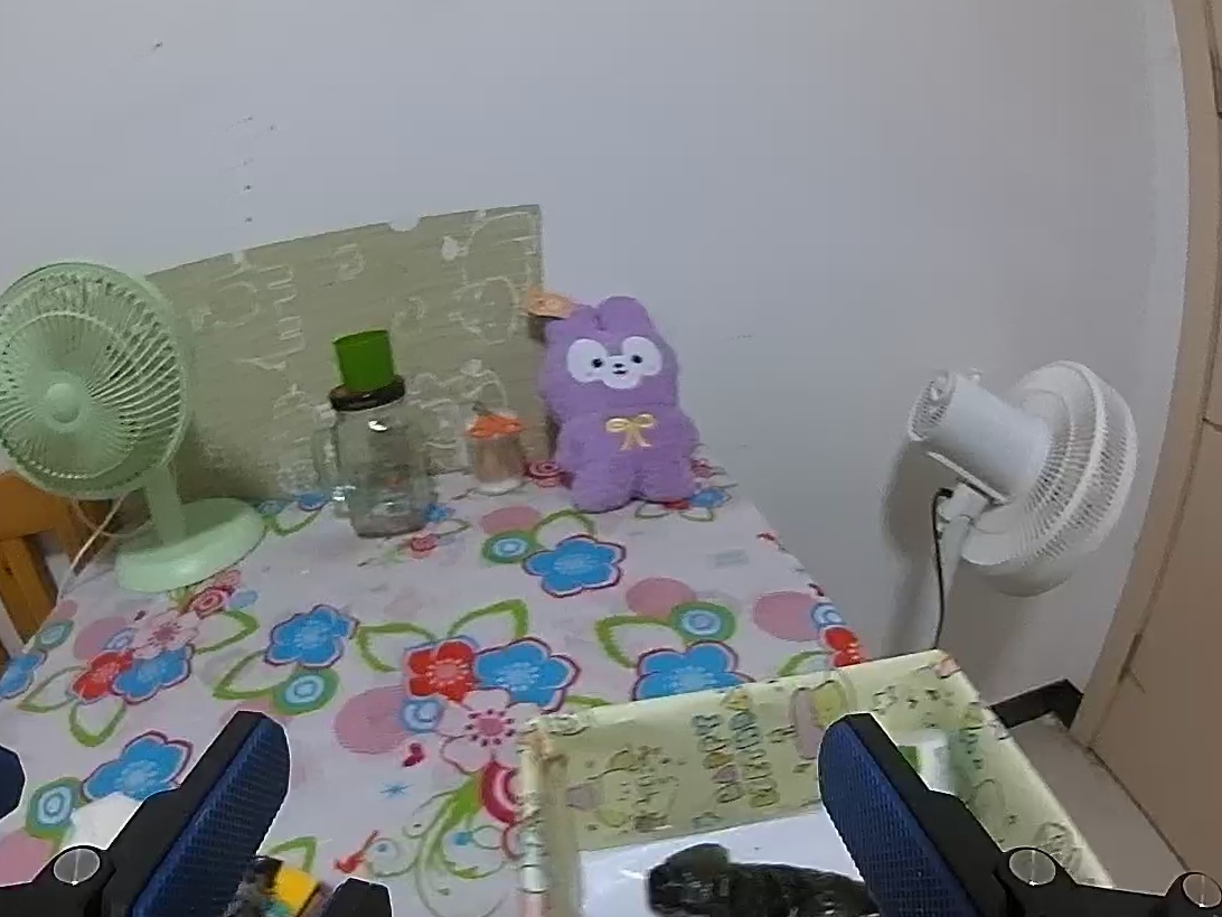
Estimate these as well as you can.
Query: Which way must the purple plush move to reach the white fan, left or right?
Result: Right.
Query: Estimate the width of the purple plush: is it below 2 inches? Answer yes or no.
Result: No.
